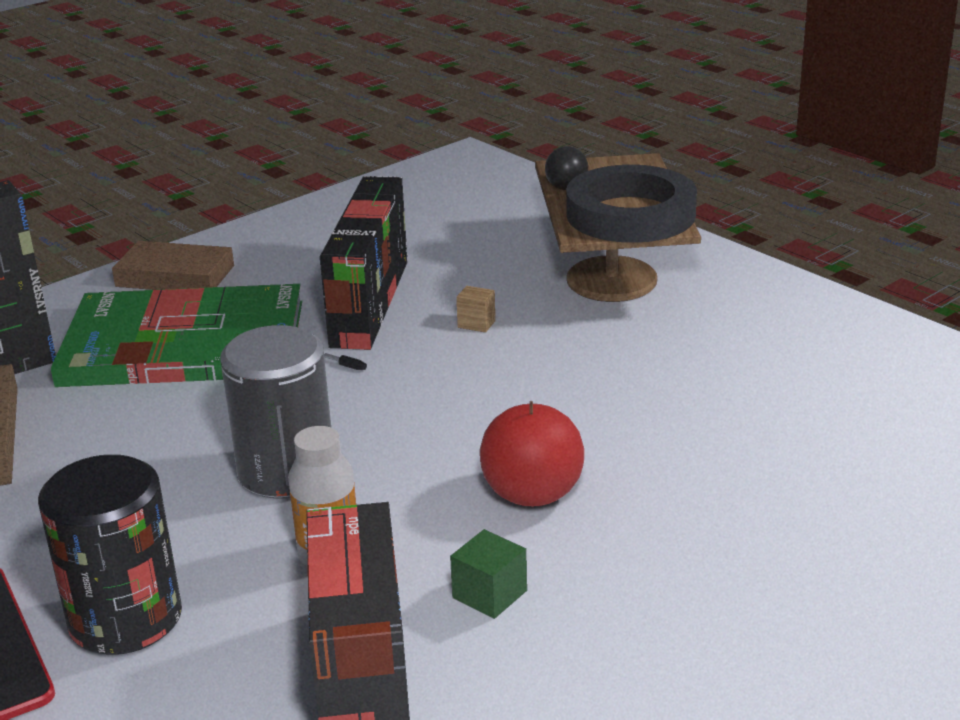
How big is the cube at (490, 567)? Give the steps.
True size ≈ 5.0 cm
Endpoints: (471, 607), (505, 539)
Apparent size = sqrt((505 - 471)^2 + (607 - 539)^2) = 76 px
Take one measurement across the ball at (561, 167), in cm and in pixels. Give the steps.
True size ≈ 3.8 cm
Endpoints: (549, 179), (580, 151)
Apparent size = sqrt((580 - 549)^2 + (179 - 151)^2) = 42 px
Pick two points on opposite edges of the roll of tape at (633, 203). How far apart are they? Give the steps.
True size ≈ 11.0 cm
Endpoints: (566, 203), (695, 203)
Apparent size = 695 - 566 = 129 px
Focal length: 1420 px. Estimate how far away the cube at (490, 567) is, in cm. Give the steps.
Depth = focal length * true size / apparent size = 1420 * 5.0 / 76 = 93.4 cm
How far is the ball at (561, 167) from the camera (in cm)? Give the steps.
Depth = focal length * true size / apparent size = 1420 * 3.8 / 42 = 128.5 cm
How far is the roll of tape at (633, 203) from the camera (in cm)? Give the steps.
Depth = focal length * true size / apparent size = 1420 * 11.0 / 129 = 121.1 cm
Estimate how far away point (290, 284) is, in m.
1.309
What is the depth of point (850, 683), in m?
0.865
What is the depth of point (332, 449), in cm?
94.0
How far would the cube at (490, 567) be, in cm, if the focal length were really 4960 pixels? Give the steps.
Depth = focal length * true size / apparent size = 4960 * 5.0 / 76 = 326.3 cm
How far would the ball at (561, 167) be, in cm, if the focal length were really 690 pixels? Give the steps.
Depth = focal length * true size / apparent size = 690 * 3.8 / 42 = 62.4 cm
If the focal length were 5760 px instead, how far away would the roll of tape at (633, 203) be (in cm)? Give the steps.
Depth = focal length * true size / apparent size = 5760 * 11.0 / 129 = 491.2 cm
